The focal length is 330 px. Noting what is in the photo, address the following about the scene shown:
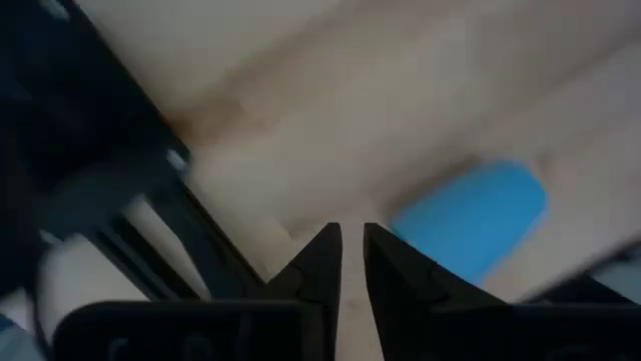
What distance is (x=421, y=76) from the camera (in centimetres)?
24.4

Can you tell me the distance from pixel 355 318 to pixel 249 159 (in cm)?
18.9

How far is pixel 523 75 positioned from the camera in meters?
0.256

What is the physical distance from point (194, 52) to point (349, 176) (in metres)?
0.144

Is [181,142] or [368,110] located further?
[368,110]

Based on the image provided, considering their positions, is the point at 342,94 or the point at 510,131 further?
the point at 510,131

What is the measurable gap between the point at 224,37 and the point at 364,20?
0.316 feet

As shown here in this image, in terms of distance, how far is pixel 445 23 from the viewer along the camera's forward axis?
0.763 feet

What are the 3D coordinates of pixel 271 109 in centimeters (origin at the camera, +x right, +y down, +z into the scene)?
(-3.7, -5.4, 23.7)

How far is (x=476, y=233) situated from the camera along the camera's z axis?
0.238 meters

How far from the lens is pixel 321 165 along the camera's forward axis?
25.6cm

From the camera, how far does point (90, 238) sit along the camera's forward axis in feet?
0.742

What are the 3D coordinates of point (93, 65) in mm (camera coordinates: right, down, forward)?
(-137, -71, 192)

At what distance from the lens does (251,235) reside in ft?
0.882

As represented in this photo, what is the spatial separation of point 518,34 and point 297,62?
0.169m

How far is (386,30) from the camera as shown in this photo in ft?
0.750

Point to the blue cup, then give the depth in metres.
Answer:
(471, 215), 0.241 metres

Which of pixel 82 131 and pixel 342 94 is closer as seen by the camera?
pixel 82 131
